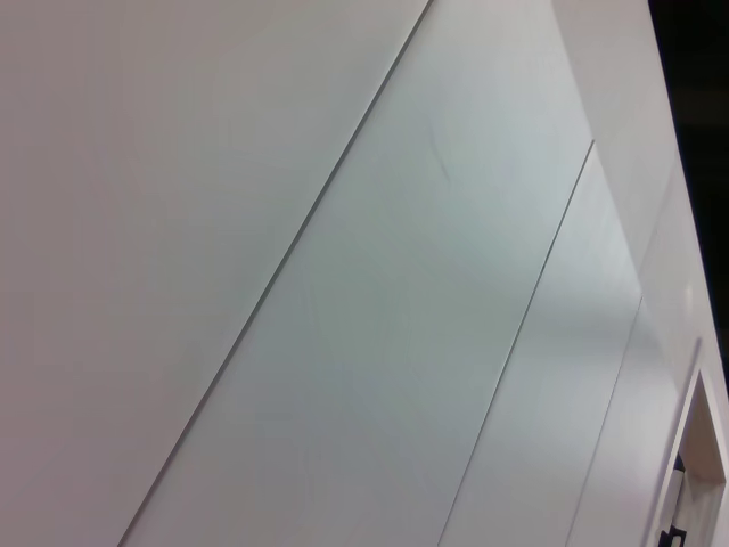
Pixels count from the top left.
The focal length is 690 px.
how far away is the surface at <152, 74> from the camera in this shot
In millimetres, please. 404 millimetres
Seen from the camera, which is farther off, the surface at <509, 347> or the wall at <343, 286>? The surface at <509, 347>
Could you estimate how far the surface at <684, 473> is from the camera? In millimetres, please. 2263 millimetres
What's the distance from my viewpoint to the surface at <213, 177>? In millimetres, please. 445 millimetres
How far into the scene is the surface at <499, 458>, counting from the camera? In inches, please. 32.3 inches
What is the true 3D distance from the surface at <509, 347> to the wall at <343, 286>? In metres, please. 0.328 metres
